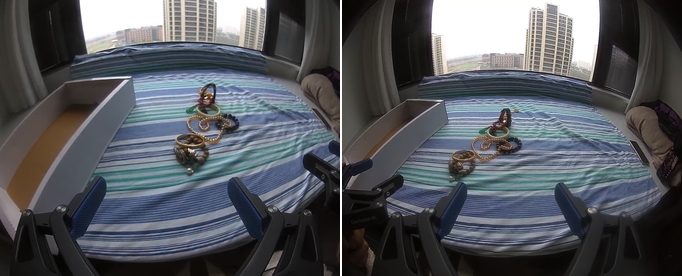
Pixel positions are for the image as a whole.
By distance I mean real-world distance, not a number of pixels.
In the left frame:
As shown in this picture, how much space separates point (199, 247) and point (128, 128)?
1.082 feet

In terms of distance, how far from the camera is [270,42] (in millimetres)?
738

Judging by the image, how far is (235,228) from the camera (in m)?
0.20

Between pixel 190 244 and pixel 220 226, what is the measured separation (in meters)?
0.06

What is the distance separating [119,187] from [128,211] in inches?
2.19

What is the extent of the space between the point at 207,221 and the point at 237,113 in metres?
0.35

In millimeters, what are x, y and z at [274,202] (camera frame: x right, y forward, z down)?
(218, 223, 134)

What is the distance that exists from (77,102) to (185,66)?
561 mm

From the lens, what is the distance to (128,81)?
38.7cm

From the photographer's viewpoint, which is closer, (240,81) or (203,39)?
(240,81)

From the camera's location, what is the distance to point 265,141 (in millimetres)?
344

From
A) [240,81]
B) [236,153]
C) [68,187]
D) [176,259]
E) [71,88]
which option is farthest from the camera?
[240,81]

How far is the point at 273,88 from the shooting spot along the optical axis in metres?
0.61

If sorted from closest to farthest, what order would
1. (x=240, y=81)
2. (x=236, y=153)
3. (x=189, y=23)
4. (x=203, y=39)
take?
(x=236, y=153) < (x=240, y=81) < (x=189, y=23) < (x=203, y=39)

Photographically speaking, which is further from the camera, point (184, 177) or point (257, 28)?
point (257, 28)

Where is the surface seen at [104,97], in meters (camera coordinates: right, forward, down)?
(-0.225, 0.454, -0.140)

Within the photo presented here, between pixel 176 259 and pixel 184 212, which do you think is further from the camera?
pixel 184 212

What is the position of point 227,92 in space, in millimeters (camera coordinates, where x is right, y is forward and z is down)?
(234, 533, -181)

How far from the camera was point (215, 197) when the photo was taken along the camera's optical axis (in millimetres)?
248

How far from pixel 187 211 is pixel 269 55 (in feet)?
3.88

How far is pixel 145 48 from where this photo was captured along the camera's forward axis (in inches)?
25.53

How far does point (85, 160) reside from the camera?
0.25 metres

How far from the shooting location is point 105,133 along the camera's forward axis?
32.0 cm
